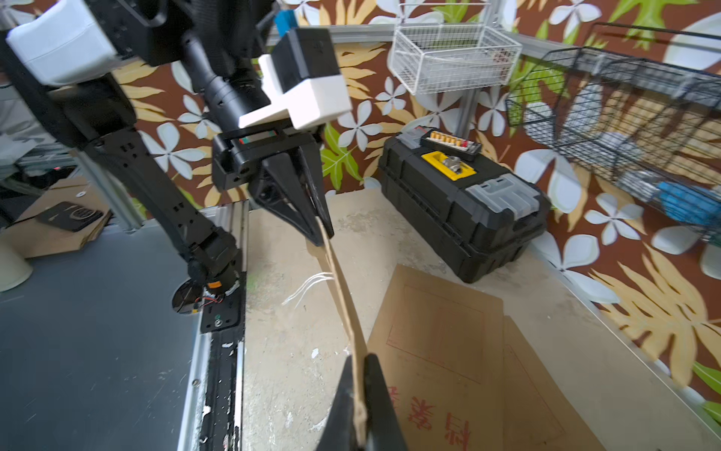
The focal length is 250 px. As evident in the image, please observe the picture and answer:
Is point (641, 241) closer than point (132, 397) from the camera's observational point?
No

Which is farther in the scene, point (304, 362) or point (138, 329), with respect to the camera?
point (138, 329)

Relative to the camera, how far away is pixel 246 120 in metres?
0.193

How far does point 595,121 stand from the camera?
50.2cm

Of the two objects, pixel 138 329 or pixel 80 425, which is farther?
pixel 138 329

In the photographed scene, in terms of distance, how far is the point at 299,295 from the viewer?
56.1cm

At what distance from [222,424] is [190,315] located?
213 millimetres

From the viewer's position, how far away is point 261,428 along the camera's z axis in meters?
0.394

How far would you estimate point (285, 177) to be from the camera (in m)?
0.208

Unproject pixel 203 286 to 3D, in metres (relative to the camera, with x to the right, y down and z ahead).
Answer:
(-0.343, 0.127, 0.557)

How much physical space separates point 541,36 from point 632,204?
15.31 inches

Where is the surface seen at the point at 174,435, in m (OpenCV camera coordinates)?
(-0.282, 0.299, 0.384)

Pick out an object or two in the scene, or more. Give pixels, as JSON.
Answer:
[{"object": "card", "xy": [343, 297]}]

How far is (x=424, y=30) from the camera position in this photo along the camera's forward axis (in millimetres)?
631

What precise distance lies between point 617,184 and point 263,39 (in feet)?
1.631

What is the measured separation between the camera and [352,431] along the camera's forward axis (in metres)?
0.062

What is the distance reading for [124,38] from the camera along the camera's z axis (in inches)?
8.59

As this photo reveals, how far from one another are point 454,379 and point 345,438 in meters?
0.457
